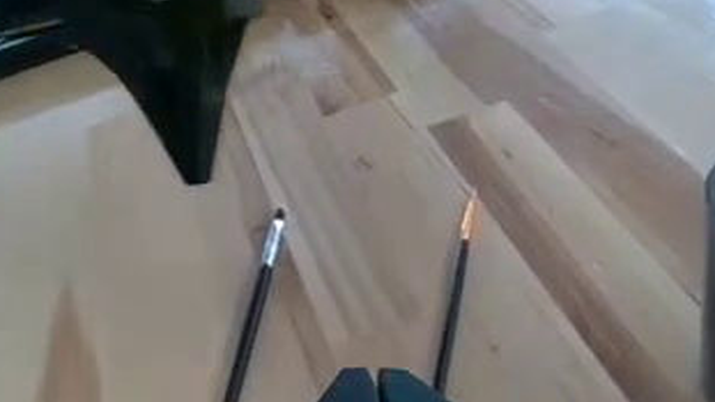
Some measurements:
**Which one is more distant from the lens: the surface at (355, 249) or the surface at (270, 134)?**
The surface at (270, 134).

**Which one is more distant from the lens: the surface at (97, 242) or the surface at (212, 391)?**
The surface at (97, 242).

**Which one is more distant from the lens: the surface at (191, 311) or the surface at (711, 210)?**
The surface at (191, 311).

